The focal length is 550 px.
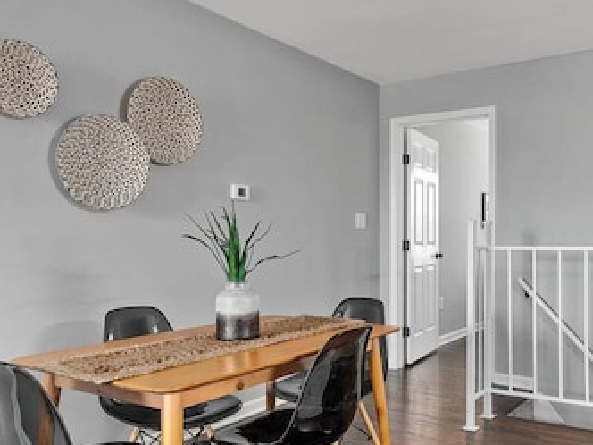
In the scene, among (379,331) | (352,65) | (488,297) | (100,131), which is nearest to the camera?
(379,331)

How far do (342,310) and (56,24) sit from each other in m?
1.93

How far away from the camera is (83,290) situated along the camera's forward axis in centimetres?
289

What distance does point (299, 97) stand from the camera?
4.12 m

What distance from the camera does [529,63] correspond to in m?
4.07

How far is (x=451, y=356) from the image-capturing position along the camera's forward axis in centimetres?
517

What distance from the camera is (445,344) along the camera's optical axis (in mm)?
5659

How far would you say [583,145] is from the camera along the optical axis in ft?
12.4

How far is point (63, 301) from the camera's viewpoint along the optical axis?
9.23 feet

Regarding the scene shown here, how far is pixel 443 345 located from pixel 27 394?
479 cm

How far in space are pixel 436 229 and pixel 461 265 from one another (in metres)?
0.86

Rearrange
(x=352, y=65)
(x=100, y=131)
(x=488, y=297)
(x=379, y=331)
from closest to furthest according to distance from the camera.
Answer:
(x=379, y=331) → (x=100, y=131) → (x=488, y=297) → (x=352, y=65)

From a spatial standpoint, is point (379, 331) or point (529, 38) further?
point (529, 38)

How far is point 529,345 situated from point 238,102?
2761 millimetres

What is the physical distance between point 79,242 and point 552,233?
3.14 metres

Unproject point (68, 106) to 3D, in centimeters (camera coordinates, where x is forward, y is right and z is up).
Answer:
(288, -105, 54)

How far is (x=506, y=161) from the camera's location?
164 inches

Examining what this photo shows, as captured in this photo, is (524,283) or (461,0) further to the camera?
(524,283)

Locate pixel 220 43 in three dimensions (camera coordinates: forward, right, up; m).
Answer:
(3.59, -0.43, 1.09)

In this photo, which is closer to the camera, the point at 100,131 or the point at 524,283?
the point at 100,131

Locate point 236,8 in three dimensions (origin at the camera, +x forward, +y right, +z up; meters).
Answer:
(3.45, -0.32, 1.26)

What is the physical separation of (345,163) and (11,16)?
2.48 metres

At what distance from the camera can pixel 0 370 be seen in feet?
4.97
